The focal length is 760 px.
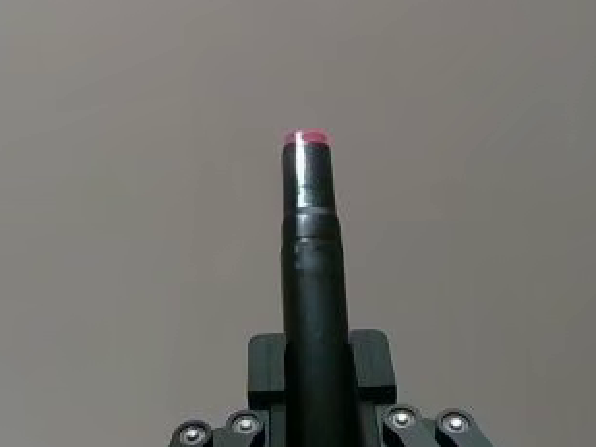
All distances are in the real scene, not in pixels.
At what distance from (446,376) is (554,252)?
0.068 metres

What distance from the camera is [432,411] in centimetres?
32.0

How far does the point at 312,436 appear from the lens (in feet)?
0.483

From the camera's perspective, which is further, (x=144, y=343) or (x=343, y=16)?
(x=144, y=343)

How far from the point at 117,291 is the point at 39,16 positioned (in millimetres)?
154

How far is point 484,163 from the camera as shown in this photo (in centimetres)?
29.8

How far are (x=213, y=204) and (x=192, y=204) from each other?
0.012 meters

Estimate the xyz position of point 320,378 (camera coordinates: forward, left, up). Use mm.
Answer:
(151, -4, -29)

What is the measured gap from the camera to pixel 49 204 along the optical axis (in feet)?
1.361

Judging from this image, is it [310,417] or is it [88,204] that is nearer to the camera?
[310,417]

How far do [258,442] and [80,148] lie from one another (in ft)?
0.948

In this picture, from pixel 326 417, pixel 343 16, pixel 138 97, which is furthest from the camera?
pixel 138 97

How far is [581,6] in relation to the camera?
27.2cm

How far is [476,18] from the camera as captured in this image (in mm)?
291

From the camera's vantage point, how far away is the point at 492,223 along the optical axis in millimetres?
299

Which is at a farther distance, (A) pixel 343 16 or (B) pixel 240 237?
(B) pixel 240 237

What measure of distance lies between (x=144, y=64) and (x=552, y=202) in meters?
0.206

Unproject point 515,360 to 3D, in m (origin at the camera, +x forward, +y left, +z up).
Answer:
(0.301, -0.084, -0.052)

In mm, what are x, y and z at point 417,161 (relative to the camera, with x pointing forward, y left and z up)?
(311, -49, 26)

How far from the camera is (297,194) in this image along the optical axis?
16.9cm

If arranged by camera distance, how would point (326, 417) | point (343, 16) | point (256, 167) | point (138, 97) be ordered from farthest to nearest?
point (138, 97)
point (256, 167)
point (343, 16)
point (326, 417)

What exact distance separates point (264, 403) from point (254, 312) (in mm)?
206

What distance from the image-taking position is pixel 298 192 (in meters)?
0.169
